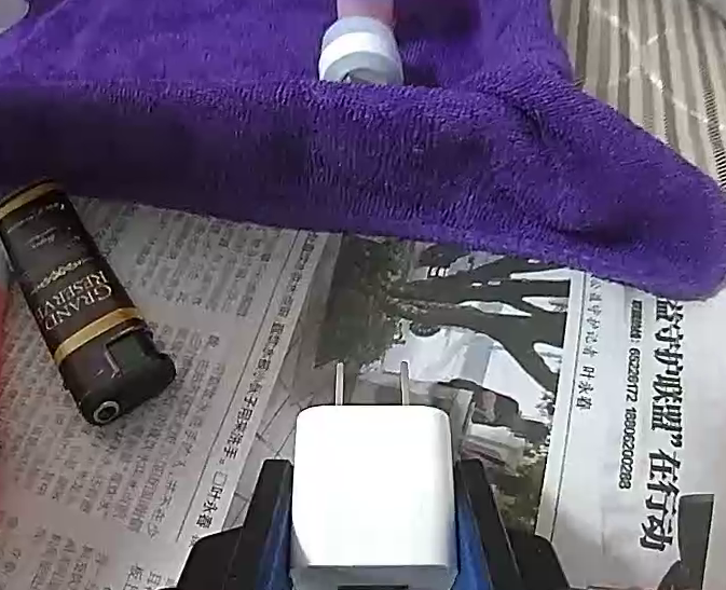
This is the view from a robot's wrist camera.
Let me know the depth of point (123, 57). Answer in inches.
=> Depth: 8.3 inches.
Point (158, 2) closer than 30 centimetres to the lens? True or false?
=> True.
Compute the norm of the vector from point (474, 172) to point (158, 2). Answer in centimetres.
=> 16.4 centimetres
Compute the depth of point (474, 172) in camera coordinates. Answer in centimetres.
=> That's 14.1 centimetres.
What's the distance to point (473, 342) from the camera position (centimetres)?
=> Maybe 14.2 centimetres.
